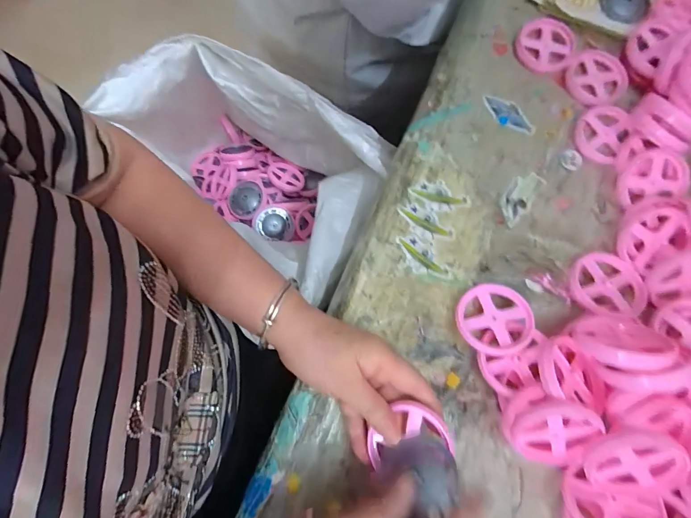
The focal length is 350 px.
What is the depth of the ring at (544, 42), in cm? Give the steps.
Endpoints: (513, 45), (574, 45)
Physical size ≈ 6.9 cm
Apparent size = 574 - 513 = 61 px
Depth = focal length * physical size / apparent size = 350 * 6.9 / 61 = 39.6 cm
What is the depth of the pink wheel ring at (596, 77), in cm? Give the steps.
Endpoints: (563, 78), (628, 78)
Physical size ≈ 7.2 cm
Apparent size = 628 - 563 = 65 px
Depth = focal length * physical size / apparent size = 350 * 7.2 / 65 = 38.8 cm
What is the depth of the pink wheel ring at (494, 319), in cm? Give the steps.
Endpoints: (454, 319), (534, 319)
Physical size ≈ 7.1 cm
Apparent size = 534 - 454 = 80 px
Depth = focal length * physical size / apparent size = 350 * 7.1 / 80 = 31.1 cm
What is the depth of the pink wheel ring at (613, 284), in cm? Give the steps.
Endpoints: (568, 289), (647, 289)
Physical size ≈ 7.2 cm
Apparent size = 647 - 568 = 79 px
Depth = focal length * physical size / apparent size = 350 * 7.2 / 79 = 31.9 cm
